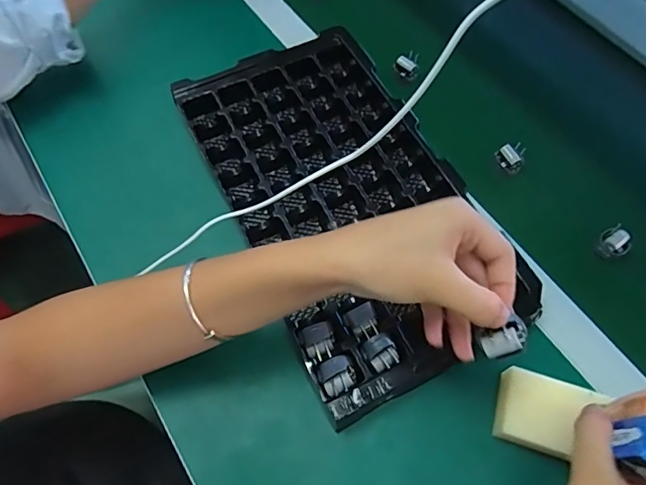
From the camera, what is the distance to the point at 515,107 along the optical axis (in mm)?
746

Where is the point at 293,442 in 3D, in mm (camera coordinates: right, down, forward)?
(-22, 150, 358)

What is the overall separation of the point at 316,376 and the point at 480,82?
575mm

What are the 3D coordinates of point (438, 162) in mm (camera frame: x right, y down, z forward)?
(106, -73, 439)

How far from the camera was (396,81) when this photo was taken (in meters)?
0.550

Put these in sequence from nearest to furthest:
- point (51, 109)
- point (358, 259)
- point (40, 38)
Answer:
point (358, 259), point (40, 38), point (51, 109)

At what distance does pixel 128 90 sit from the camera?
22.07 inches

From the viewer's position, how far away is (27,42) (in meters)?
0.442

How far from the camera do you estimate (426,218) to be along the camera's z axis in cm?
29.2

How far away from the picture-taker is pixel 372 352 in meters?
0.370

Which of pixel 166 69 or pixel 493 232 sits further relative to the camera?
pixel 166 69

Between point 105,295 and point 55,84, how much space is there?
0.330 metres

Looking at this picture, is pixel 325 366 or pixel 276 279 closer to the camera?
pixel 276 279

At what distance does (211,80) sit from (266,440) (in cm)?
34.7

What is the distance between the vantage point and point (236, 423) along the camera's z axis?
0.366 m

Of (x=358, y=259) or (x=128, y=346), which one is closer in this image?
(x=358, y=259)

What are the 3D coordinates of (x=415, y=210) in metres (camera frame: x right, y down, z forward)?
(0.058, -0.020, 0.296)

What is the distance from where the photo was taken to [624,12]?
0.594 metres

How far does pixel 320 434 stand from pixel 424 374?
0.309ft

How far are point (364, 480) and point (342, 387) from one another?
0.067 m

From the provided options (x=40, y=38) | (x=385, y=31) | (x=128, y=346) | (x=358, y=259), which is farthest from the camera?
(x=385, y=31)

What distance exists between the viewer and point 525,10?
0.645 meters

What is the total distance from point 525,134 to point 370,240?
22.61 inches
